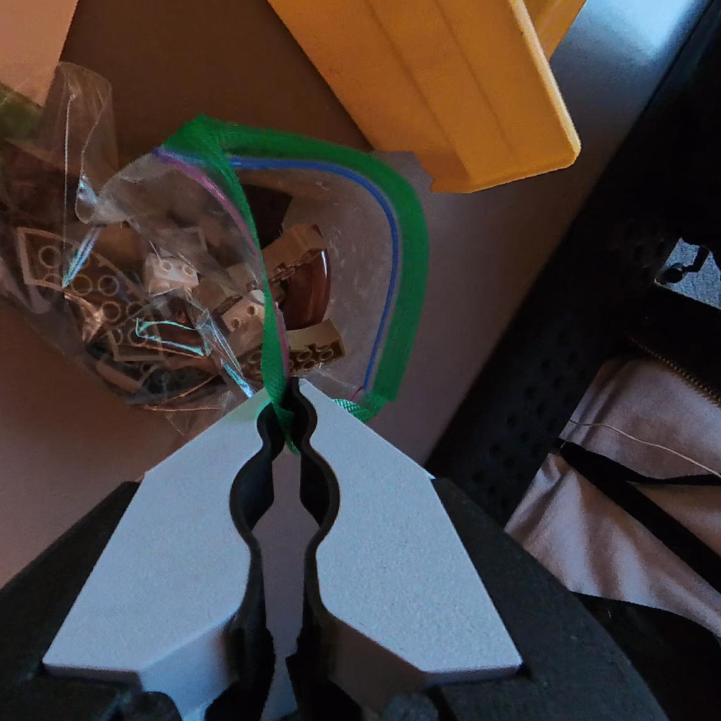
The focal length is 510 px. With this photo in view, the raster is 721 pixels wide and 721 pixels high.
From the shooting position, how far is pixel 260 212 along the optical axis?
19.3 centimetres

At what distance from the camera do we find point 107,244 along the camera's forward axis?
0.144m

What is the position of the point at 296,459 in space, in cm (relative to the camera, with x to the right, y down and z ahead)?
(-3.6, 5.4, 25.8)

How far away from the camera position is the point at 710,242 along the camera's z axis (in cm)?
40.8

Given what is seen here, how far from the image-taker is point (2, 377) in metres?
0.163

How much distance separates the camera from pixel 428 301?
0.299m

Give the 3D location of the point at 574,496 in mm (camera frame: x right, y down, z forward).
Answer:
(145, 99, 367)

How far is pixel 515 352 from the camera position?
1.123 ft

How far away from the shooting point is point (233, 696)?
0.260 metres

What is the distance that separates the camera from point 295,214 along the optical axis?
0.205 meters

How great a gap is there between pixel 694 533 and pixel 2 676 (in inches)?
14.37

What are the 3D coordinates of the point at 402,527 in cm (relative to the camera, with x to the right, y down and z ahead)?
(0.6, 2.9, 8.4)

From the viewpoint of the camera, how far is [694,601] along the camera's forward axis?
302 mm
